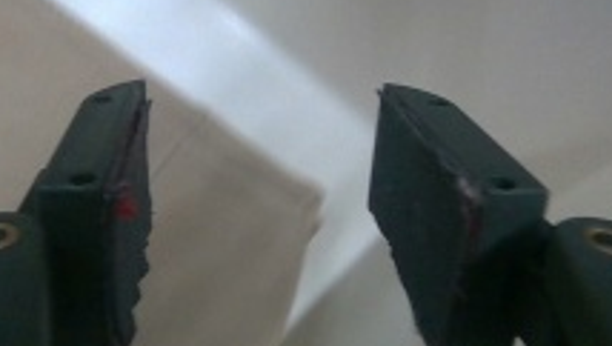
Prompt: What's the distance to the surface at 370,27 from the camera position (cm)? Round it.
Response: 19 centimetres.

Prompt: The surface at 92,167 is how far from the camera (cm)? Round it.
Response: 7 centimetres.

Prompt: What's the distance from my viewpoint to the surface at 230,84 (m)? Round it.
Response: 0.22 metres.

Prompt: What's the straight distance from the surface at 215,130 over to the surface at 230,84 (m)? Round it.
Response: 0.02 metres.

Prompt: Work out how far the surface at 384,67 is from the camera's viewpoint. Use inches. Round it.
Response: 8 inches.

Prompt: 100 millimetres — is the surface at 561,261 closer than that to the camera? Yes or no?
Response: Yes.

